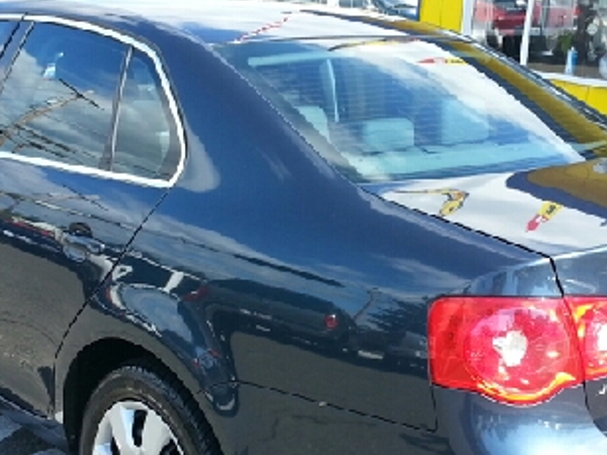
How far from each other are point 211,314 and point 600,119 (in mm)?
1748

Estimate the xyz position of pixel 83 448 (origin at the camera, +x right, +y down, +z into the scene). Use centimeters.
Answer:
(-68, 68, 311)

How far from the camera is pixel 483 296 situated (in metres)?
2.17

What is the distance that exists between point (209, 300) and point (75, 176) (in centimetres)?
78

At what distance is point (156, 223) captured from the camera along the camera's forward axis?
279 centimetres

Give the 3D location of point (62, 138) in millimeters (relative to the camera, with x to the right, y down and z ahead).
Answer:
(-773, -283, 3260)

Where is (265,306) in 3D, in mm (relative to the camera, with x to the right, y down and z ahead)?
(-94, 193, 2474)

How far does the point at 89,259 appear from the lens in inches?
117

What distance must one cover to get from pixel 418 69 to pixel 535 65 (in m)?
6.82

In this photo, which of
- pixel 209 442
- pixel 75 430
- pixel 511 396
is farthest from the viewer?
pixel 75 430

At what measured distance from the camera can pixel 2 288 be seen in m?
3.33

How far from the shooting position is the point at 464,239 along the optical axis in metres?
2.28

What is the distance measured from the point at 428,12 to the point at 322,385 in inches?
347

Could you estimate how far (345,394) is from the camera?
232cm

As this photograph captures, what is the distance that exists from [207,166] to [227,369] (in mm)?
572

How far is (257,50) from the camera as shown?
3.05 m

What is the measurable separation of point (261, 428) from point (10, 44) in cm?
185

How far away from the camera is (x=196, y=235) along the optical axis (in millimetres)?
2684

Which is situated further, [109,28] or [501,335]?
[109,28]

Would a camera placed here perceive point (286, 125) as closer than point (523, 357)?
No

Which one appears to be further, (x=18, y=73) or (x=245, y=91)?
(x=18, y=73)

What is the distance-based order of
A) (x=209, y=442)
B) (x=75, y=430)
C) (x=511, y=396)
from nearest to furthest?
(x=511, y=396)
(x=209, y=442)
(x=75, y=430)

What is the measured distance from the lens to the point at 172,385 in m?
2.74
